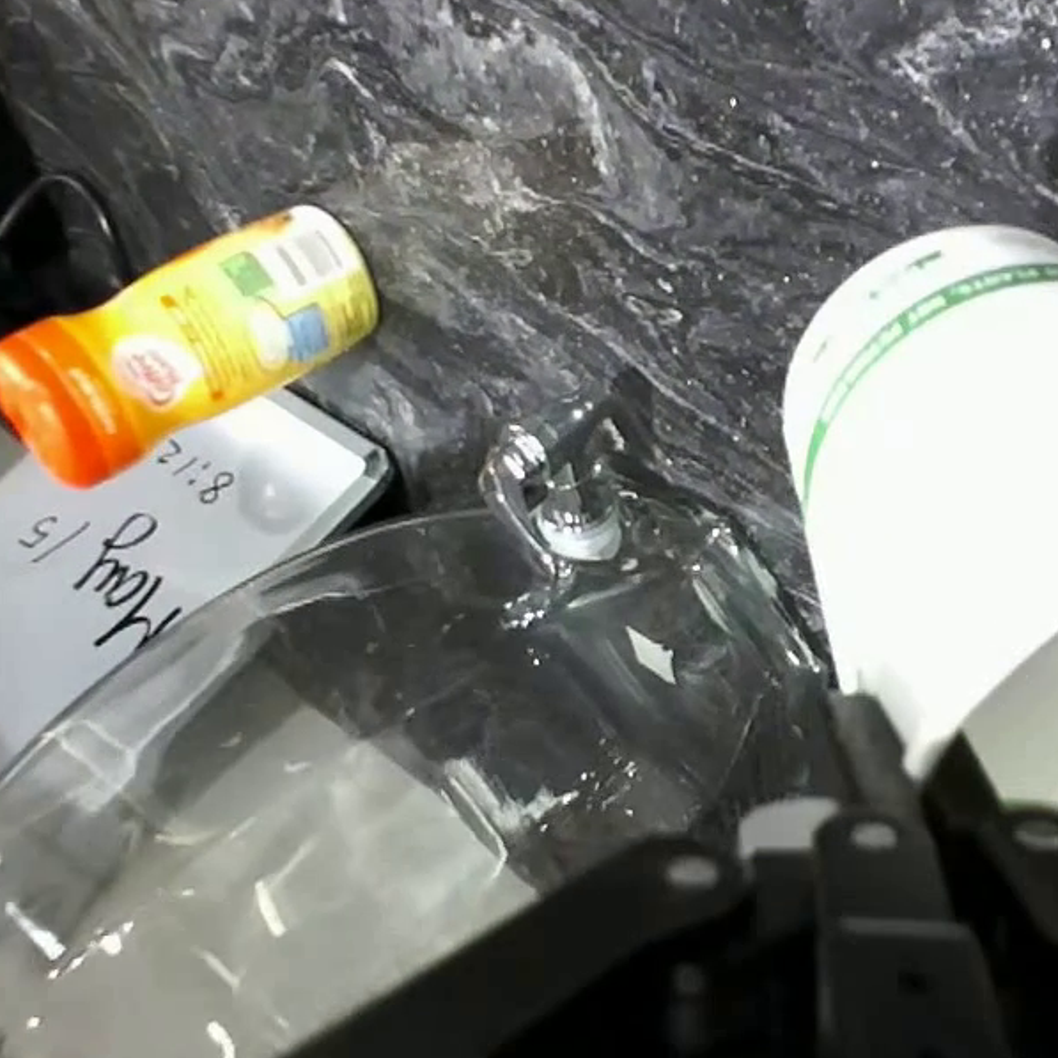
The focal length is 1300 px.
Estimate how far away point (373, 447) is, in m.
0.737
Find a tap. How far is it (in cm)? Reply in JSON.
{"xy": [567, 511], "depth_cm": 49.3}
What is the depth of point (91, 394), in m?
0.571
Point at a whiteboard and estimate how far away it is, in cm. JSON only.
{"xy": [9, 615], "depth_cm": 78.9}
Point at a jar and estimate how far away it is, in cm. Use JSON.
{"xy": [206, 883], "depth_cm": 43.8}
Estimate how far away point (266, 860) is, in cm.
44.7
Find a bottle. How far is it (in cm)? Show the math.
Location: (206, 341)
Edges: (13, 429), (362, 255)
Apparent size = √((362 - 13)² + (429 - 255)²) = 390 px
Real size ≈ 17.7 cm
Depth = focal length · real size / apparent size = 1300 · 17.7 / 390 = 59.0 cm
